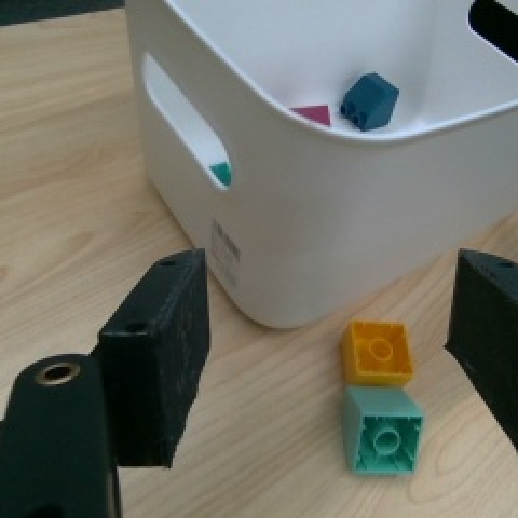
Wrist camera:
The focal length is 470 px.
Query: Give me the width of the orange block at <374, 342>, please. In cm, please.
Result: ~3.5 centimeters.
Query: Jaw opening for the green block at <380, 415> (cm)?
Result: ~3.7 centimeters.
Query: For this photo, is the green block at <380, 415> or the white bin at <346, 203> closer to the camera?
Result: The white bin.
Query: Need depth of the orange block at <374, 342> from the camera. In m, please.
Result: ~0.253 meters.
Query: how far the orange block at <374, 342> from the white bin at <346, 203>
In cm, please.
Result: ~10.7 centimeters.
